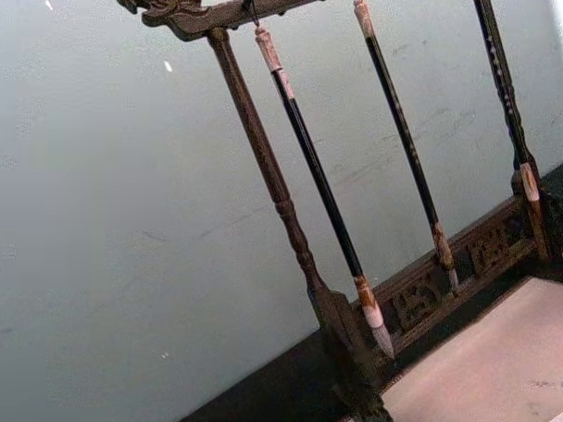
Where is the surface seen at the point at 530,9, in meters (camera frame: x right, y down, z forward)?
(0.360, -0.292, 0.518)

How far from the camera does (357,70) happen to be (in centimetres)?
43.7

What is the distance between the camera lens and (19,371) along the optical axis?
1.147 feet

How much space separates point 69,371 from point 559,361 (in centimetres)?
45.0

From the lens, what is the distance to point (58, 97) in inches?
13.35

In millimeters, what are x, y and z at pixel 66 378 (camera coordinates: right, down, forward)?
(-215, 168, 364)

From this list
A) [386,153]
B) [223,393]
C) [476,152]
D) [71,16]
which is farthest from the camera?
[476,152]

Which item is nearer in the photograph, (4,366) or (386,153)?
(4,366)

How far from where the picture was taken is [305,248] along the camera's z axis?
0.261m

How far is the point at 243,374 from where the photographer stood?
423mm

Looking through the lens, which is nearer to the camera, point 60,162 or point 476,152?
point 60,162

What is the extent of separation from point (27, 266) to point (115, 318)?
3.77 inches

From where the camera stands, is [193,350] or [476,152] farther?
[476,152]

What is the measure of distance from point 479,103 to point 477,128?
3.5cm

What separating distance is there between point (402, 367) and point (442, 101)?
13.47 inches

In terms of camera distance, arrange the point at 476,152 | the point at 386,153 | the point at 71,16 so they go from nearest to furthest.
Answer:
1. the point at 71,16
2. the point at 386,153
3. the point at 476,152

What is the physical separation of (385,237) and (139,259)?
29.8 cm

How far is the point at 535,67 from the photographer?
53.3 cm

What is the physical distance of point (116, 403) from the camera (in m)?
0.382

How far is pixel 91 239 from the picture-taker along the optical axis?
36.0cm

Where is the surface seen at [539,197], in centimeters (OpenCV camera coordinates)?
(24.2, -1.3, 33.7)

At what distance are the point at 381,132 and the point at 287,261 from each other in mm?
198

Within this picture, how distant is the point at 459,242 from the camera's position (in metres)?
0.332
